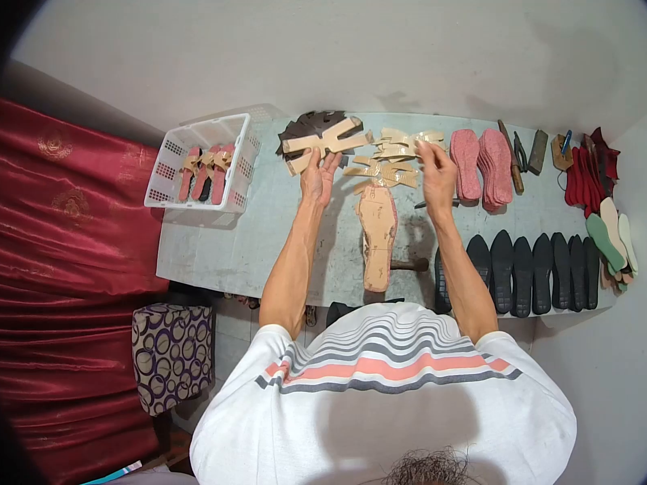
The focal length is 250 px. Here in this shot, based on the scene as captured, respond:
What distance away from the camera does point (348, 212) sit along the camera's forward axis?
0.77 metres

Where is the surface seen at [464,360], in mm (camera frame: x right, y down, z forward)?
(152, 133, 221)

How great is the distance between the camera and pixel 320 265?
0.76m

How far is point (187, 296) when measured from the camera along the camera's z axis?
173.7 cm

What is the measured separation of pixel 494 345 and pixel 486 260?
0.40 metres

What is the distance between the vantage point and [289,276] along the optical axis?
0.43m

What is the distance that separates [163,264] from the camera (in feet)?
3.04

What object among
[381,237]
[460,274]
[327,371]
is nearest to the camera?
[327,371]

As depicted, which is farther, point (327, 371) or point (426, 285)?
point (426, 285)

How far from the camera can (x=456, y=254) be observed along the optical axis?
1.239ft

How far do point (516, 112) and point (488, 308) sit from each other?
0.74 metres

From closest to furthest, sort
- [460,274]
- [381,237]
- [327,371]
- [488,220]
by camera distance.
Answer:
[327,371] → [460,274] → [381,237] → [488,220]

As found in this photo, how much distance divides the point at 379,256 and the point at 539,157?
67.9cm

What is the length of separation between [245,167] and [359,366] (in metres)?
0.77

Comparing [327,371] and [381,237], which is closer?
[327,371]

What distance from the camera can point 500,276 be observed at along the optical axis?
22.67 inches

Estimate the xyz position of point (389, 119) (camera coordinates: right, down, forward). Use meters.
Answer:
(0.225, -0.434, 0.778)

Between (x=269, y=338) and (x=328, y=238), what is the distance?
478 mm

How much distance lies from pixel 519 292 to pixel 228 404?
2.464 ft

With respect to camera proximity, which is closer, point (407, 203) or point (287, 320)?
point (287, 320)

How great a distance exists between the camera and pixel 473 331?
1.157 feet

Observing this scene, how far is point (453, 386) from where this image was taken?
17.9 cm

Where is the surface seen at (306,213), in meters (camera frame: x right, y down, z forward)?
(-0.034, -0.057, 0.491)
